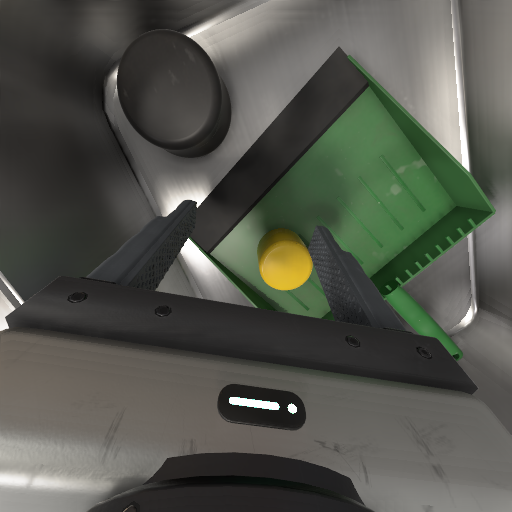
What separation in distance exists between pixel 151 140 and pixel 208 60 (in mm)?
74

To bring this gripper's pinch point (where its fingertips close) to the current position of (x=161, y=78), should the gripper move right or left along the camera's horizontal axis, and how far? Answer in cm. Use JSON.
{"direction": "left", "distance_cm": 7.0}

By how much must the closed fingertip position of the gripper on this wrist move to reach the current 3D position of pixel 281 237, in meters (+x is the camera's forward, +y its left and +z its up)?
(0.040, -0.027, -0.006)

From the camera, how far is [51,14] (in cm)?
16.2

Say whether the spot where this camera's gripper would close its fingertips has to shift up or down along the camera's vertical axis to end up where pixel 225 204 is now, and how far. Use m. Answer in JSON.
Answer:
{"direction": "up", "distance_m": 0.033}

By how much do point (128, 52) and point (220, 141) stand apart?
0.313 feet

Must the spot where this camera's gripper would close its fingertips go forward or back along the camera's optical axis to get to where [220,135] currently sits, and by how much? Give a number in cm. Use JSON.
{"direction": "forward", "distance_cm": 2.7}

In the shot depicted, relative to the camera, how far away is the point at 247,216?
0.277m

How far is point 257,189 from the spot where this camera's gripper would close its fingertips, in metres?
0.075

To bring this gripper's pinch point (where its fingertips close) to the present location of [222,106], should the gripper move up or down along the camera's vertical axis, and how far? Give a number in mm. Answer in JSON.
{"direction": "up", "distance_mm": 98}

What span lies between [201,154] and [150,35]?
9.5 cm

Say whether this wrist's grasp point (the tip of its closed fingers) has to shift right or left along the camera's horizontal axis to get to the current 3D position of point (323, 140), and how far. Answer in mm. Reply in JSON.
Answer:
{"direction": "right", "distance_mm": 71}

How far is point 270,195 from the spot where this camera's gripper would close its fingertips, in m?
0.077

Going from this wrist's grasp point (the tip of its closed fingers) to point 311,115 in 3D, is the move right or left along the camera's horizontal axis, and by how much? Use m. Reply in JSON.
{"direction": "right", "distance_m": 0.057}

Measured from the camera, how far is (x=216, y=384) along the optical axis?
54 millimetres

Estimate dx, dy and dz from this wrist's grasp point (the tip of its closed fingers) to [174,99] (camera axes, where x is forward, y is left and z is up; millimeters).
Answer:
(-20, 62, 96)

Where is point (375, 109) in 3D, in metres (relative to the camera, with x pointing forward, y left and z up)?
(0.244, -0.120, 0.147)

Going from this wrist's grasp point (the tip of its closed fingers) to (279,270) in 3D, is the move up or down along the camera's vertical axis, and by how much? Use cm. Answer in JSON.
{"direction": "down", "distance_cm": 4.0}

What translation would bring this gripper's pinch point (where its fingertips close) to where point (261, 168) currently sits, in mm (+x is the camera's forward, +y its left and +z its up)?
(53, -7, 69)

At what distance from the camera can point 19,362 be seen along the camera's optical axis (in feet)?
0.163
